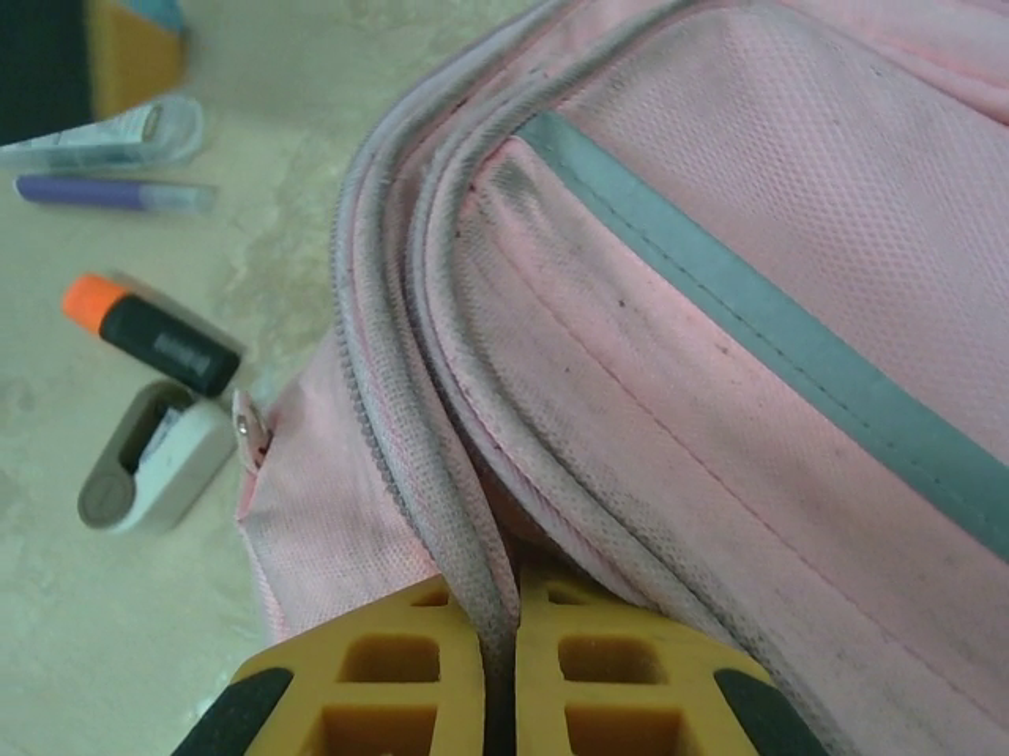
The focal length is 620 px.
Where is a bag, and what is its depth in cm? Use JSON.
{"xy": [711, 315], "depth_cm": 11.8}
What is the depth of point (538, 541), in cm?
8.9
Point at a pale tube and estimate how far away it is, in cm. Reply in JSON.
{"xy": [95, 137], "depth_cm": 33.8}
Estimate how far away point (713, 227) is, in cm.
12.6
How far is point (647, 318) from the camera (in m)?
0.11
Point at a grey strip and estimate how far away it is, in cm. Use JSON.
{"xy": [757, 331], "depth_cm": 11.9}
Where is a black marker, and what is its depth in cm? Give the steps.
Location: (150, 334)
Edges: (135, 358), (163, 310)
Size in pixels = sqrt((163 - 135)**2 + (358 - 310)**2) = 56 px
True size ~ 2.6 cm
Depth = focal length * true size / size in pixels = 620 * 2.6 / 56 = 28.8 cm
